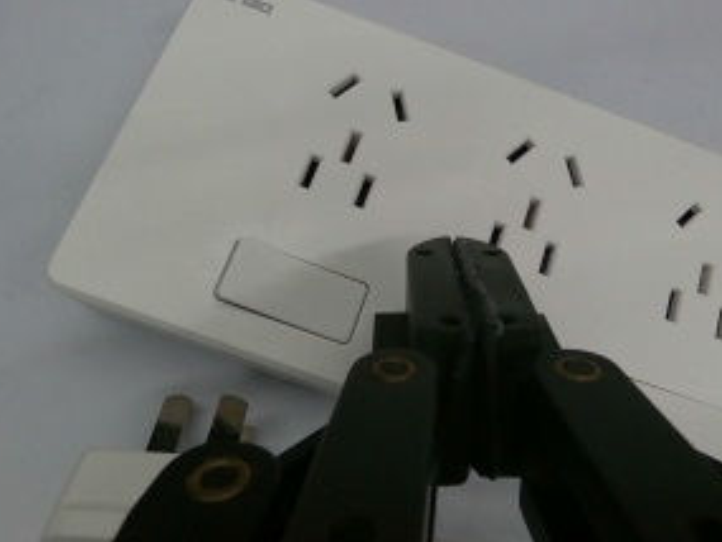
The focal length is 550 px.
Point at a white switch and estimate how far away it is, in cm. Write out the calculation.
Pixel: (274, 284)
Opposite edges: (227, 266), (358, 313)
Size in the image = √((358 - 227)² + (313 - 266)²) = 139 px
Physical size ≈ 2.9 cm
Distance from the camera = focal length · physical size / size in the image = 550 · 2.9 / 139 = 11.5 cm
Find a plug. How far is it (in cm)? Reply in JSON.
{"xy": [115, 474], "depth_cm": 9.7}
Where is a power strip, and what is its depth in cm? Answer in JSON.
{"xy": [323, 145], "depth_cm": 12.4}
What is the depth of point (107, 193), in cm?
11.5
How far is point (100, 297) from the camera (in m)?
0.110
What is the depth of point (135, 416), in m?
0.128
